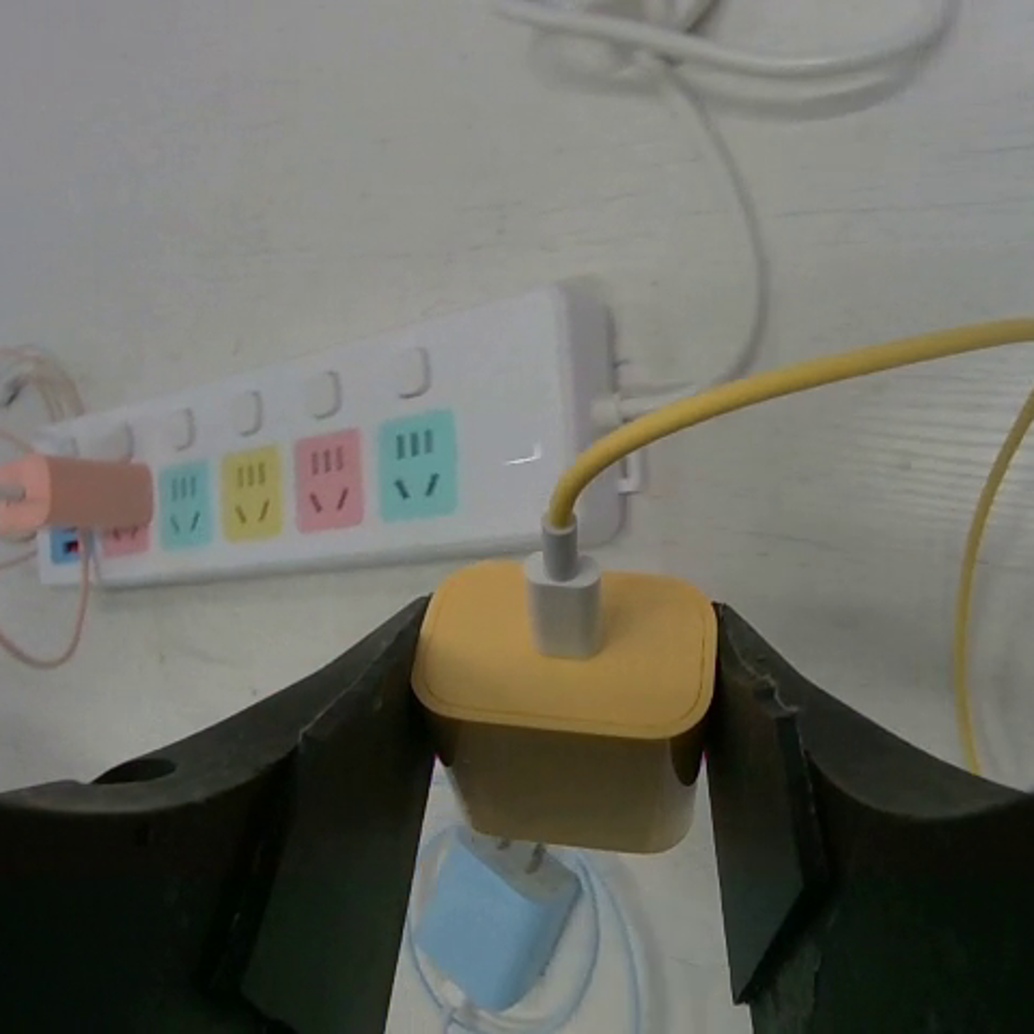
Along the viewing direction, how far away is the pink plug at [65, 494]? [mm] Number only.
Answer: 319
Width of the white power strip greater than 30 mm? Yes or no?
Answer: yes
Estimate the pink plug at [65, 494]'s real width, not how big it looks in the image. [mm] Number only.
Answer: 26
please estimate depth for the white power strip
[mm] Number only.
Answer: 278
